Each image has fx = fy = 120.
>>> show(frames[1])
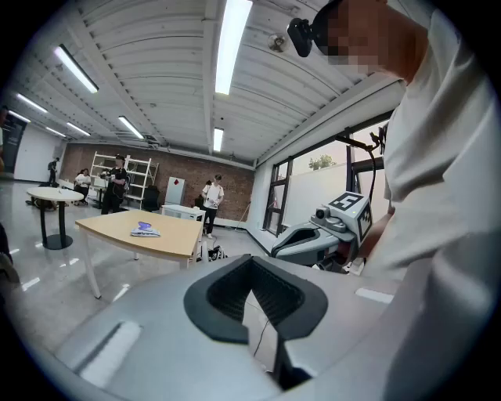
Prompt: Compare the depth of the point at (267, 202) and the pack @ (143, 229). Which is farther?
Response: The point at (267, 202)

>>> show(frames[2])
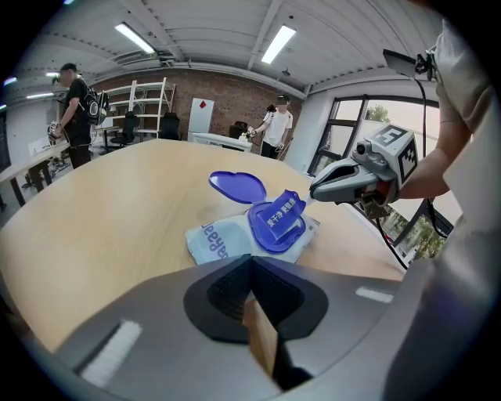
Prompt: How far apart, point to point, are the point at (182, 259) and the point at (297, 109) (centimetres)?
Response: Around 462 cm

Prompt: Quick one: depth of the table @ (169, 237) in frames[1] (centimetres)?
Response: Around 81 cm

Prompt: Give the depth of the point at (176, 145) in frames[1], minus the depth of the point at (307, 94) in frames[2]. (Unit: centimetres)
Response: 161 cm

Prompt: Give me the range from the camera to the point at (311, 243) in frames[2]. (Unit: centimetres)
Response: Around 20 cm

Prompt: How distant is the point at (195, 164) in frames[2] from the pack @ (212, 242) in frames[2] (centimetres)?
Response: Around 38 cm

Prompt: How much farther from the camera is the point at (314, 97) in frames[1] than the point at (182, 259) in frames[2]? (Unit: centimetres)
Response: 127 cm

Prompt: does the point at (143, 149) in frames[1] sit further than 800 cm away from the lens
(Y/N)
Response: N

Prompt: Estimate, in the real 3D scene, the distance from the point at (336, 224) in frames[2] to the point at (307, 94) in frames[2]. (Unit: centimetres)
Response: Around 415 cm

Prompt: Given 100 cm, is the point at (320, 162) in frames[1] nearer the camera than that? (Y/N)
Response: N

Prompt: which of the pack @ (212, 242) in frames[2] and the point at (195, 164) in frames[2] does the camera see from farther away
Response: The point at (195, 164) in frames[2]

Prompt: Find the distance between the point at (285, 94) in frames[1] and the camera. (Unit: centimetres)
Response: Around 151 cm

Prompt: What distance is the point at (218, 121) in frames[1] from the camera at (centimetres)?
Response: Around 249 cm

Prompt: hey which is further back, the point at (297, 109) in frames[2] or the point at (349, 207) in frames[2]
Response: The point at (297, 109) in frames[2]

